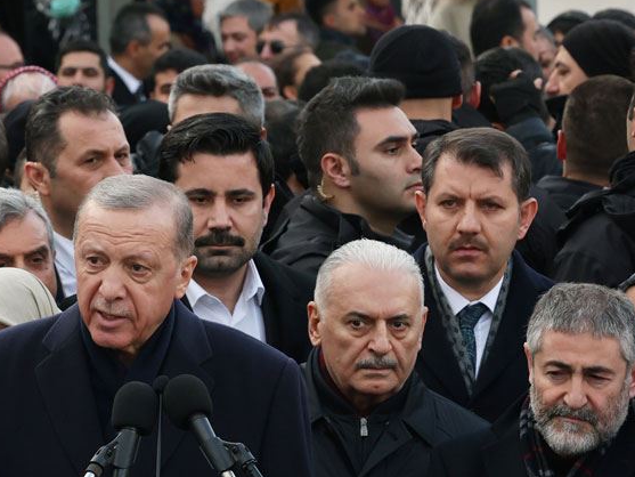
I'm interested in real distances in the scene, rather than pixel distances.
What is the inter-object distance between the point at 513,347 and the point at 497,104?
390 cm

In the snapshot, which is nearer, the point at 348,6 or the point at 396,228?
the point at 396,228

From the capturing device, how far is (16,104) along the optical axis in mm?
10297

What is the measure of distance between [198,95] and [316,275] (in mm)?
1821

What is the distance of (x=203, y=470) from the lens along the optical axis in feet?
17.1

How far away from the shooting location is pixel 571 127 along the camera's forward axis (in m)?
8.82

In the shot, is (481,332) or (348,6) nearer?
(481,332)

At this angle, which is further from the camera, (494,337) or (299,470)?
(494,337)

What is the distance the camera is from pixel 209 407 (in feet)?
15.0

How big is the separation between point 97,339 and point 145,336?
0.11m

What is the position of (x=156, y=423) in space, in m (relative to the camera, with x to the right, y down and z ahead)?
(-0.31, 0.36, 4.71)

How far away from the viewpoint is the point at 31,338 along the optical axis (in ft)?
17.8

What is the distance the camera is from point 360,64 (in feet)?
37.7

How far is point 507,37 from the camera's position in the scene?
12909mm

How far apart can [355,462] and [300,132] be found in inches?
83.2

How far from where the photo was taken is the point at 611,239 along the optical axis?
7.73 metres

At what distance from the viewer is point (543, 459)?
19.2 feet

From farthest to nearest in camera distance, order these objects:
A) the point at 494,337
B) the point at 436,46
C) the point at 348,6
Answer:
the point at 348,6
the point at 436,46
the point at 494,337

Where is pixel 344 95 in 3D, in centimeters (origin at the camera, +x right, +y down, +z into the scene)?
(9, -47, 793)

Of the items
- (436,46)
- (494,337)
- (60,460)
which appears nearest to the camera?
(60,460)

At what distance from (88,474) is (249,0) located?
1052 centimetres

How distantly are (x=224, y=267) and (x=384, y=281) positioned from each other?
0.92 m

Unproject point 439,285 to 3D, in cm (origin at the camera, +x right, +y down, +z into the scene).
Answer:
(35, 14, 693)
